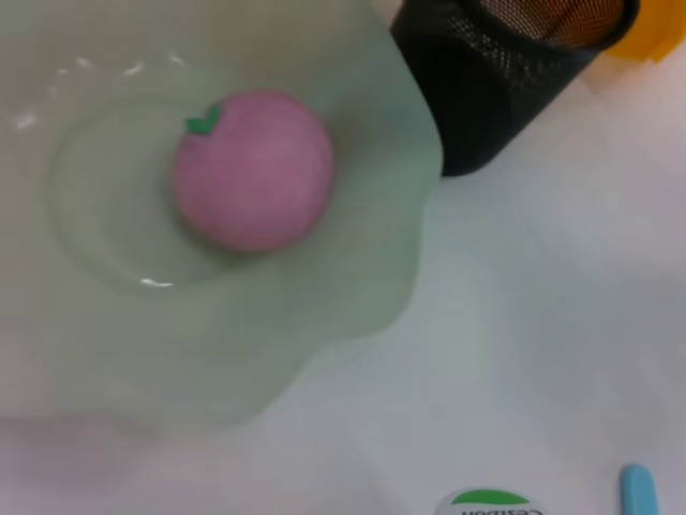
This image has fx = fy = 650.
From the viewpoint of this photo, the pen holder at (492, 76) is 257 millimetres away.
The plate at (354, 268) is at a depth of 260 millimetres.
Relative to the camera, the surface at (525, 90) sits at a depth of 262 millimetres.
Straight-line distance, the surface at (224, 445) to the plate at (354, 268): 88 millimetres.
A straight line from the surface at (245, 489) to the pen holder at (492, 76) would be 189 millimetres long.
Between the surface at (487, 226) and the surface at (245, 489), the greater distance from the camera belongs to the surface at (487, 226).
Depth-wise, of the surface at (224, 445) and the surface at (235, 393), the nearer is the surface at (235, 393).
The distance between the camera and the surface at (337, 310) comes out to 246 millimetres.
